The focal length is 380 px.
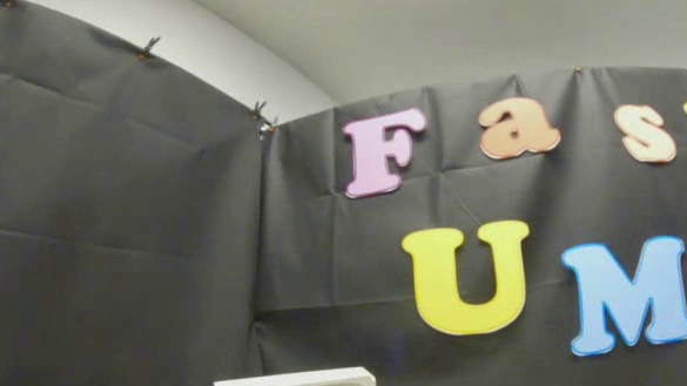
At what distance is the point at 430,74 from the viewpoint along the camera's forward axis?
117.00 inches

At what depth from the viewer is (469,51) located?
2.60 metres

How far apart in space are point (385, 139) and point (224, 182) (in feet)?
1.95

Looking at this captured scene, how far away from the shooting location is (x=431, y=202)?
1100 millimetres

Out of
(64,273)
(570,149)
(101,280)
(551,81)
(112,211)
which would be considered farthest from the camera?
(551,81)

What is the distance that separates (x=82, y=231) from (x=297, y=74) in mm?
2826

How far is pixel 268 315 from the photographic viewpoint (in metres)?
1.18

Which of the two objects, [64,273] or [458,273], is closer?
[64,273]

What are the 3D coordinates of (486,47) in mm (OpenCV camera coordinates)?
(1002, -1309, 2499)

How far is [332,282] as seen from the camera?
3.688 ft

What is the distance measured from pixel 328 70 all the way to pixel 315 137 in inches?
78.67

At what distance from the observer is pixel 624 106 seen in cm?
94.9

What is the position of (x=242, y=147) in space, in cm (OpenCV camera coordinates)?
(-40.9, -22.7, 149.9)

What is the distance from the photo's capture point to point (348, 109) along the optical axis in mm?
1503

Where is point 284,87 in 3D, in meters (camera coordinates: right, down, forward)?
(-0.494, -1.030, 3.042)

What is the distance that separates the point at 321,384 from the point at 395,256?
0.64m

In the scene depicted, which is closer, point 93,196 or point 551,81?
point 93,196

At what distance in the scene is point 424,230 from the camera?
1.06 m

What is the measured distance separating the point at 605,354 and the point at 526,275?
31.9 cm

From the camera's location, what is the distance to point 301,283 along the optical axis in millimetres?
1181

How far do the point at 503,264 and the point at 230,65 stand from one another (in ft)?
7.90

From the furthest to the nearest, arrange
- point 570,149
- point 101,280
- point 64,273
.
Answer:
point 570,149 → point 101,280 → point 64,273

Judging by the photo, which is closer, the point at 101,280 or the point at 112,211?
the point at 101,280
